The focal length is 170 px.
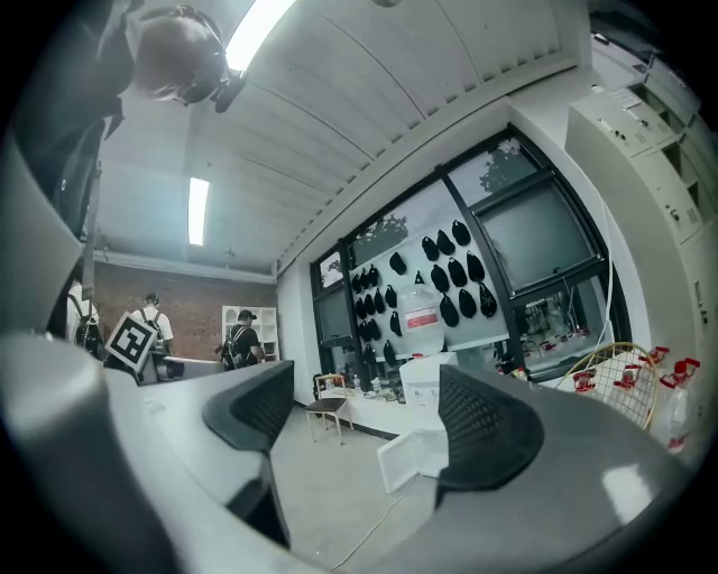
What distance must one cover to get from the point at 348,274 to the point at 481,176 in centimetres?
197.6

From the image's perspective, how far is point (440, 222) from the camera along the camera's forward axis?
1.583 metres

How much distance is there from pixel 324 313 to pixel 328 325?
21.6 centimetres

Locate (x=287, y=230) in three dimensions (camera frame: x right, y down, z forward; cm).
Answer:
(-124.9, -84.3, 256.1)

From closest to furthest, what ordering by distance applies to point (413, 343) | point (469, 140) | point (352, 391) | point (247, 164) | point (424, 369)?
point (424, 369)
point (413, 343)
point (469, 140)
point (247, 164)
point (352, 391)

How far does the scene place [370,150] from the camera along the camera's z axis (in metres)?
1.608

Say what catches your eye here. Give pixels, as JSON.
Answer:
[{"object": "water dispenser", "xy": [422, 388]}]

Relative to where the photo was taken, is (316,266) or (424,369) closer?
(424,369)

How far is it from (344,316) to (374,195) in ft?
5.352

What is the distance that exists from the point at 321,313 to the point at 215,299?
211.0 centimetres

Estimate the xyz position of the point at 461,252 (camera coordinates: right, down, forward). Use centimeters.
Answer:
(88.1, -27.1, 142.6)

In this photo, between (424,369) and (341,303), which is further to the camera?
(341,303)

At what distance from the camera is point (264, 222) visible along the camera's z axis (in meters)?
2.254

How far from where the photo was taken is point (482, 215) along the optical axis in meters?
1.271

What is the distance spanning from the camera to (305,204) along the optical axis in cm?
216.1

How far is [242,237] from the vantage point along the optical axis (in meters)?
2.405

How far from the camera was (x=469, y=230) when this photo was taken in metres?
1.365

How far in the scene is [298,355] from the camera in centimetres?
263.2
